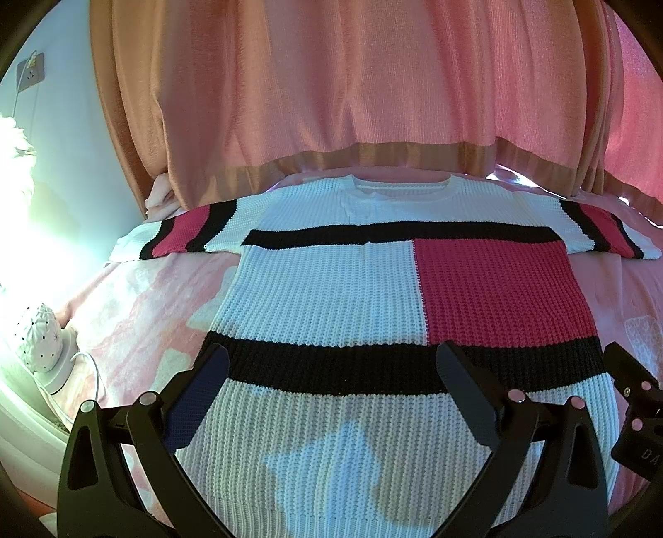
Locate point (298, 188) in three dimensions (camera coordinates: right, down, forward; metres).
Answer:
(-0.058, -0.156, 0.467)

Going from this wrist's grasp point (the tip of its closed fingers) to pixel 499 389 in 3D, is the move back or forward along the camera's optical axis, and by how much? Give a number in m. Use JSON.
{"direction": "back", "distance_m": 0.065}

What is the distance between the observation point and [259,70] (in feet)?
1.094

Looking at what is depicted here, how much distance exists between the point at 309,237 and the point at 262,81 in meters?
0.301

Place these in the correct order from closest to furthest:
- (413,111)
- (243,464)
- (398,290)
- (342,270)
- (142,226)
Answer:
(243,464)
(398,290)
(342,270)
(413,111)
(142,226)

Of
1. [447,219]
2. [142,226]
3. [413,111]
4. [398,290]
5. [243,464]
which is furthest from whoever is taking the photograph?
[142,226]

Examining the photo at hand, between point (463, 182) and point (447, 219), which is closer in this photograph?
point (447, 219)

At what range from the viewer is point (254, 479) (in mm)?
140

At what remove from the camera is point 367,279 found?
0.276m

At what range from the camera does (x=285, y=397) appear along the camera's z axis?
189mm

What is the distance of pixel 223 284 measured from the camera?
0.319 m

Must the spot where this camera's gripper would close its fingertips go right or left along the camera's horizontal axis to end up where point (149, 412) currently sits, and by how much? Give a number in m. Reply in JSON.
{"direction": "left", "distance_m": 0.057}

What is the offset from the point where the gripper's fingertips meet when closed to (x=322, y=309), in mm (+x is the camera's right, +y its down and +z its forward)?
(-7, 5, 123)

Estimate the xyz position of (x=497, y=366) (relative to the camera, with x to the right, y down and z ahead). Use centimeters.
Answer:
(14.2, 8.2, 17.1)

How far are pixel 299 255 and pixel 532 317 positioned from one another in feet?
0.935

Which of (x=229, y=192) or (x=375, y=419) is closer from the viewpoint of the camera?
(x=375, y=419)

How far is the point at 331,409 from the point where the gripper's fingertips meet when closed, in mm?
87

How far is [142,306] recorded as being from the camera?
12.08 inches

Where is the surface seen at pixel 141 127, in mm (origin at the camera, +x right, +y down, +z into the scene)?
(-394, -299, 362)

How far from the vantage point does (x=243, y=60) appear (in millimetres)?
320

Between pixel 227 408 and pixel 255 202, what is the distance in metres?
0.377

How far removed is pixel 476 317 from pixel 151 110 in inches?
23.72

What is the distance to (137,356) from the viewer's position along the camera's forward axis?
238 millimetres

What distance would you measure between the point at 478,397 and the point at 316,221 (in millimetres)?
344

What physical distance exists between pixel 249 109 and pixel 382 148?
273 millimetres

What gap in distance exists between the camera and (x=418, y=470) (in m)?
0.133

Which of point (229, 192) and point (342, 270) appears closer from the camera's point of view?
point (342, 270)
